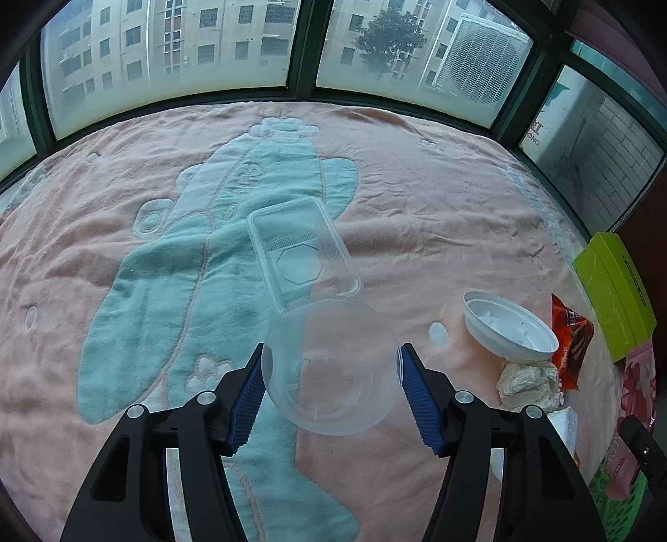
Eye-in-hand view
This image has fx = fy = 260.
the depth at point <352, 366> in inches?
Roughly 6.2 inches from the viewpoint.
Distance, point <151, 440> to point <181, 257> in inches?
About 6.2 inches, straight-line.
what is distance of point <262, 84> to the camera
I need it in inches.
15.0 inches or so.
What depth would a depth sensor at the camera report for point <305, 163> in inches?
Roughly 10.9 inches.
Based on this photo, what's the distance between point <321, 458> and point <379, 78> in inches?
They're about 25.2 inches apart.
